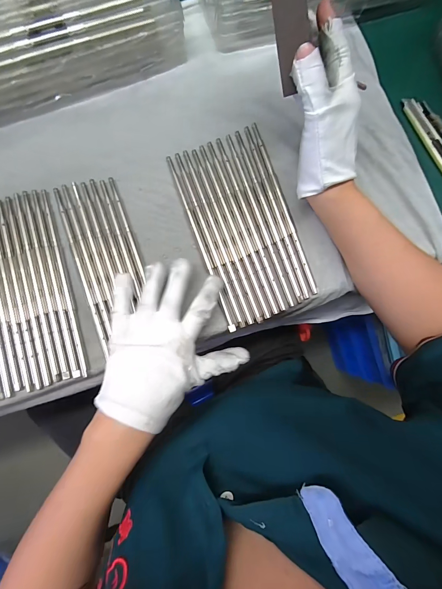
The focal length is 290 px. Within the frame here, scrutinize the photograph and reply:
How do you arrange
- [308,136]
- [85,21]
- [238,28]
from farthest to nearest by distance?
[238,28] → [85,21] → [308,136]

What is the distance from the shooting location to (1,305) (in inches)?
12.29

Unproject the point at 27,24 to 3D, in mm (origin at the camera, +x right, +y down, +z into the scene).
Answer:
(-202, -282, 303)

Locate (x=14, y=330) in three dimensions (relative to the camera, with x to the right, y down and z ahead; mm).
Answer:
(-220, 39, 310)

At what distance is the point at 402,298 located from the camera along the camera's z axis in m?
0.290

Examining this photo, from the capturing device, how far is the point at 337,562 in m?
0.143

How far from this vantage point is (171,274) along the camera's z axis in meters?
0.293

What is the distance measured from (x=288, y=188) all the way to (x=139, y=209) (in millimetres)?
173

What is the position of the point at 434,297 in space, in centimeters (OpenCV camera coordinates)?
(20.5, 0.3, 27.9)

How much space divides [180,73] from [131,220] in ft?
0.640

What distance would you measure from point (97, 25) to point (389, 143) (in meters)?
0.349

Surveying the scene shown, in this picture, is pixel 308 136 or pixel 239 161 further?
pixel 239 161

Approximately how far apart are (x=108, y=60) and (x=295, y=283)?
319 millimetres

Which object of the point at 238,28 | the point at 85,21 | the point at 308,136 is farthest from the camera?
the point at 238,28

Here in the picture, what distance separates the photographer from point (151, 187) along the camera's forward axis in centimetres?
33.9

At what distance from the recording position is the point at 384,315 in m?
0.309

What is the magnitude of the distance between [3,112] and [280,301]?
0.378m

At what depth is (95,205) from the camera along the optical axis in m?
0.331

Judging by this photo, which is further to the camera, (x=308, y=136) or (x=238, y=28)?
(x=238, y=28)

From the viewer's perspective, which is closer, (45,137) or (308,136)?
(308,136)

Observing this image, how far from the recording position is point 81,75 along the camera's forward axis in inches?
12.59

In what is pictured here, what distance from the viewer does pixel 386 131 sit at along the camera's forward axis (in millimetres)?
341

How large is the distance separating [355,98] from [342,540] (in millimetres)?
308
